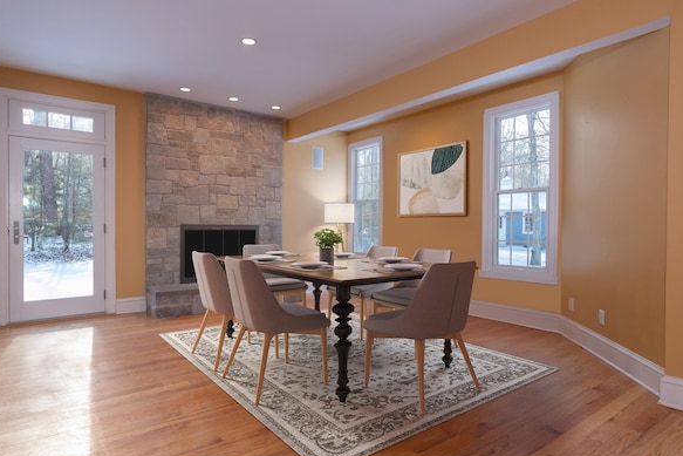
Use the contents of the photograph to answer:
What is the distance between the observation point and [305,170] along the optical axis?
6488 millimetres

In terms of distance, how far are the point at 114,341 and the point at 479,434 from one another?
3.21 m

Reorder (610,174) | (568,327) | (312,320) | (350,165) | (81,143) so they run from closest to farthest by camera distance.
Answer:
(312,320)
(610,174)
(568,327)
(81,143)
(350,165)

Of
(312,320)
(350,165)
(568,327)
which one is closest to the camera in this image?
(312,320)

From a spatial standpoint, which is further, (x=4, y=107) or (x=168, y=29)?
(x=4, y=107)

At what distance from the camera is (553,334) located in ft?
13.5

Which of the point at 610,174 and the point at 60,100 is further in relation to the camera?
the point at 60,100

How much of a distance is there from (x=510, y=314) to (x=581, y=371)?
5.10 feet

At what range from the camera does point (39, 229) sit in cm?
449

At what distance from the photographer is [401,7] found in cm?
304

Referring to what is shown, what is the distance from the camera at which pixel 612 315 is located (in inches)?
129

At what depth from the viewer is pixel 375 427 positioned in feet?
7.07

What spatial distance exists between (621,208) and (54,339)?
5.00 meters

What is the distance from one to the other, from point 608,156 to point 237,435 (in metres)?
3.40

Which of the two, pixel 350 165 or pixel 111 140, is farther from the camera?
pixel 350 165

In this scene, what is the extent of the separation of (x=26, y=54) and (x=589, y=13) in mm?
4799

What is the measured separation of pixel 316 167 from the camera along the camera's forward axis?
6600mm

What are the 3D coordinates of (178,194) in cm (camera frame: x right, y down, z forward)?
(-208, -43, 526)

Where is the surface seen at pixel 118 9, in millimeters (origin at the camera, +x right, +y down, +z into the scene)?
(-1644, -1608, 3057)

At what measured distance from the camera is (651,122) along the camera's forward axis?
9.49 ft

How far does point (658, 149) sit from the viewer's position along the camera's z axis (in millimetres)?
2821

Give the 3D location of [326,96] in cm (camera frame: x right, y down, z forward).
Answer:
(-19, -164, 518)

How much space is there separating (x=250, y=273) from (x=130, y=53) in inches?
109
